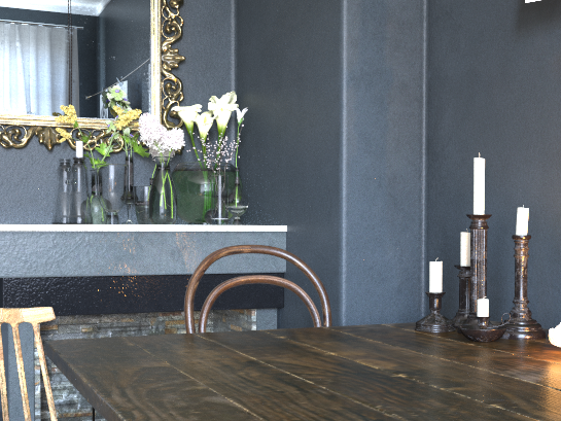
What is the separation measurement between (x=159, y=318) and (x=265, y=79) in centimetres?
105

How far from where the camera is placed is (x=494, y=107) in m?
2.60

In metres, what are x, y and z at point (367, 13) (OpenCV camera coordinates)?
(0.28, -0.62, 2.91)

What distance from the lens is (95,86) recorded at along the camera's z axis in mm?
3693

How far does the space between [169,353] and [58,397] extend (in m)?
1.98

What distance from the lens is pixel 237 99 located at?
153 inches

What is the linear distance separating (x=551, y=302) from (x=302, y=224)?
1.08 metres

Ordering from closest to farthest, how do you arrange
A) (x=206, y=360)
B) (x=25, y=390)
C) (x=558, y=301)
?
1. (x=25, y=390)
2. (x=206, y=360)
3. (x=558, y=301)

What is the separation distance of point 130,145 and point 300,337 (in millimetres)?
1925

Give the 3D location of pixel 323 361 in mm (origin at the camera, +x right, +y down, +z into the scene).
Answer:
(79, 276, 1654)

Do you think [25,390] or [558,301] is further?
[558,301]

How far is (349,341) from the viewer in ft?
6.38

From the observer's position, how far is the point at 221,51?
3.89m

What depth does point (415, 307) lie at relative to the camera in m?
2.96

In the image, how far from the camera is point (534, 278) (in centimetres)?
240

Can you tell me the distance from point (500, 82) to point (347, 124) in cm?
53

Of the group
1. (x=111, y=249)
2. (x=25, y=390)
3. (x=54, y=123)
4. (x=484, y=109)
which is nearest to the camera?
(x=25, y=390)

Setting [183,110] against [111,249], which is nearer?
[111,249]

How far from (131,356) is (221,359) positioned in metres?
0.18

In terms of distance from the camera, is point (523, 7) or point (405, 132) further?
point (405, 132)

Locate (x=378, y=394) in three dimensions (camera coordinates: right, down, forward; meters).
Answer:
(0.14, 0.27, 1.32)

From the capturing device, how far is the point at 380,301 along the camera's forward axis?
2.91 meters

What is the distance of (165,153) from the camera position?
3667 mm
